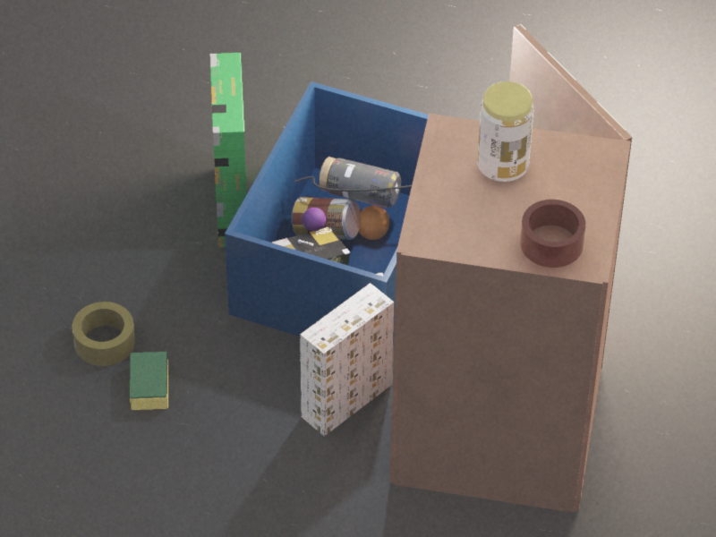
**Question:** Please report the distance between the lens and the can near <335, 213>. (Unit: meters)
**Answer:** roughly 4.52 meters

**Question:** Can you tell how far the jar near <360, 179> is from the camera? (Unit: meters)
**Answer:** roughly 4.51 meters

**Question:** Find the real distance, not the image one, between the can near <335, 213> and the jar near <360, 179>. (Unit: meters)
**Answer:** roughly 0.08 meters

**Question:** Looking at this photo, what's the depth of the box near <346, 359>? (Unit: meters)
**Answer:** roughly 4.22 meters

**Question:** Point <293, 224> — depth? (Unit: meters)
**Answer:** roughly 4.56 meters

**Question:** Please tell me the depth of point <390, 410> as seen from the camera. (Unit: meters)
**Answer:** roughly 4.36 meters

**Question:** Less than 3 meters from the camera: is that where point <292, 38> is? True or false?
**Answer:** false

